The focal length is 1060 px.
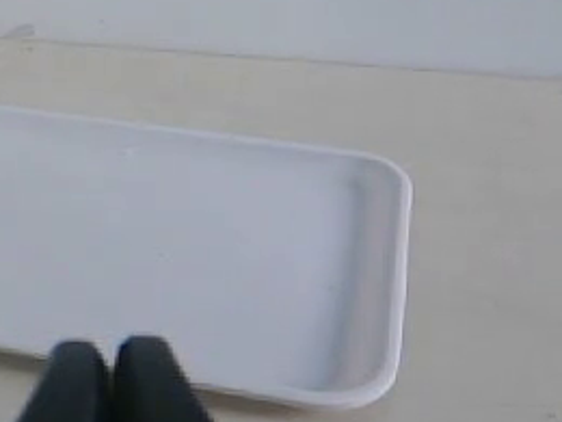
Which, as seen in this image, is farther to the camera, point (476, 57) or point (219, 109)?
point (476, 57)

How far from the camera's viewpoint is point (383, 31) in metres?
0.684

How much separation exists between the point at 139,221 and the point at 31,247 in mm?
56

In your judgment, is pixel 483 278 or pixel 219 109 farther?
pixel 219 109

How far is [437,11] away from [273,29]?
10.1 centimetres

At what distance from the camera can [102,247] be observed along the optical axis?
1.653 ft

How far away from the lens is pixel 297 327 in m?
0.466

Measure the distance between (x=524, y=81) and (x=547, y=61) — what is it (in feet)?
0.059

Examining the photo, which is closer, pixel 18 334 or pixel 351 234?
pixel 18 334

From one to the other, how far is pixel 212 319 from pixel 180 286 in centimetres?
2.6

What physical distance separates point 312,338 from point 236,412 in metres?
0.056

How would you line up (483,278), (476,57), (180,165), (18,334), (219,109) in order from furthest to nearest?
1. (476,57)
2. (219,109)
3. (180,165)
4. (483,278)
5. (18,334)

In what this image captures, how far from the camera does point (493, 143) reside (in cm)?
61.9

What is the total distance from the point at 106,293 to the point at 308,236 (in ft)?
0.347

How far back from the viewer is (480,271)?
513 millimetres

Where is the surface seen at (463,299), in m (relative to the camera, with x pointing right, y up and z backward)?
(0.079, -0.038, -0.495)

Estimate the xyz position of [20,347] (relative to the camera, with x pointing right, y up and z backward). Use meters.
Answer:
(-0.106, -0.056, -0.433)

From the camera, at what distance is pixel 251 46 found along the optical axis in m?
0.698

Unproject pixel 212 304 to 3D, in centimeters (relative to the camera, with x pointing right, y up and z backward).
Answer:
(-3.0, -4.1, -47.5)

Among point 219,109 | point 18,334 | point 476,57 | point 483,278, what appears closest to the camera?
point 18,334

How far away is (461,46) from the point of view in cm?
68.6

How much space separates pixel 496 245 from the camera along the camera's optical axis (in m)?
0.533

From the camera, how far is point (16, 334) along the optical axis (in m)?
0.446
